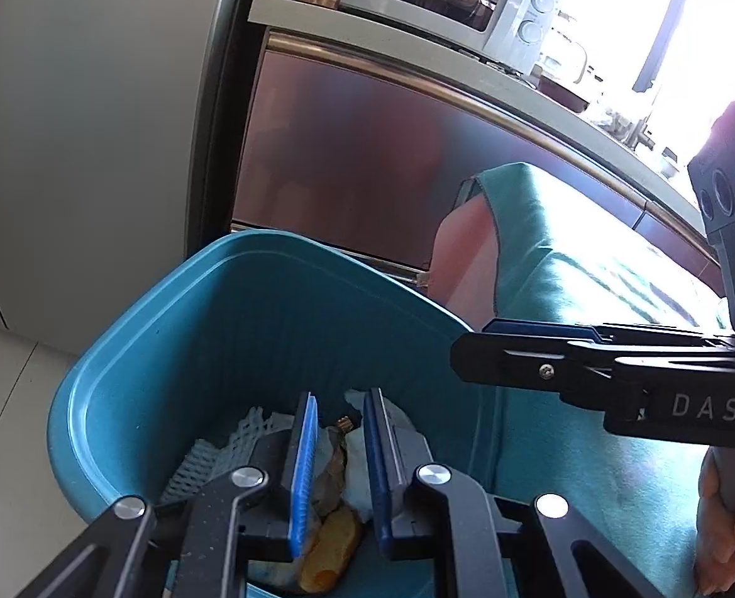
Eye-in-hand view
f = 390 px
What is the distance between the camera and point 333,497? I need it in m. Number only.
0.244
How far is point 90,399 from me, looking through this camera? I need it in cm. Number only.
13.3
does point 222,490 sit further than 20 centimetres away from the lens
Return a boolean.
false
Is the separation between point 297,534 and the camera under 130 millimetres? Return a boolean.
true
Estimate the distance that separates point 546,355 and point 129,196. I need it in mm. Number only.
550
